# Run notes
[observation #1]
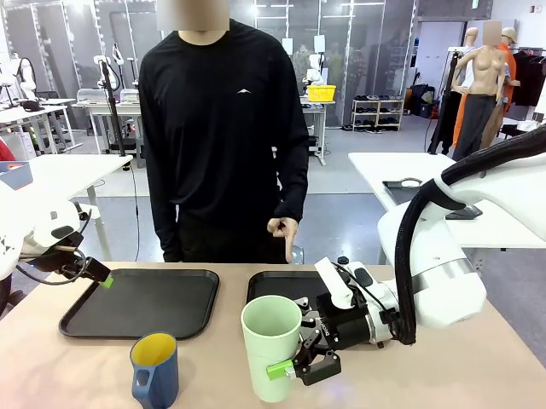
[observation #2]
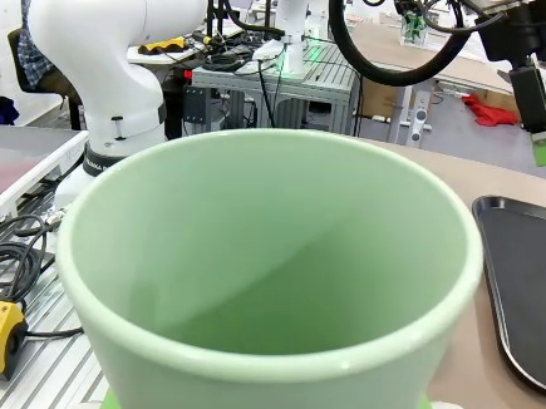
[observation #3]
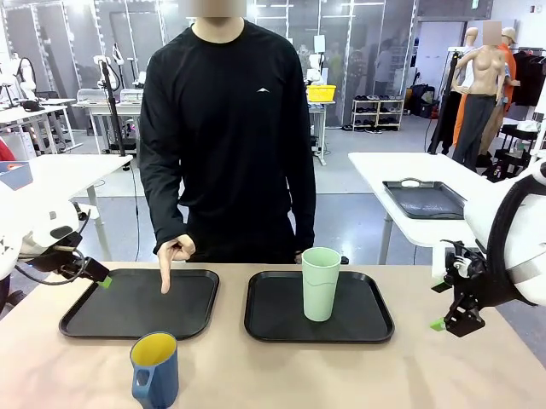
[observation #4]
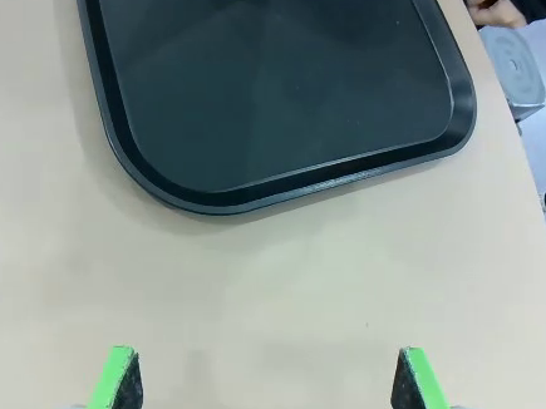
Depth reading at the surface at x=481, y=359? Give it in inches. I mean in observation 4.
11.4
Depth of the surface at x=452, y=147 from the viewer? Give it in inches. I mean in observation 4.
11.8
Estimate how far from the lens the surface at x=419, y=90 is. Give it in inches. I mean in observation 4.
12.3
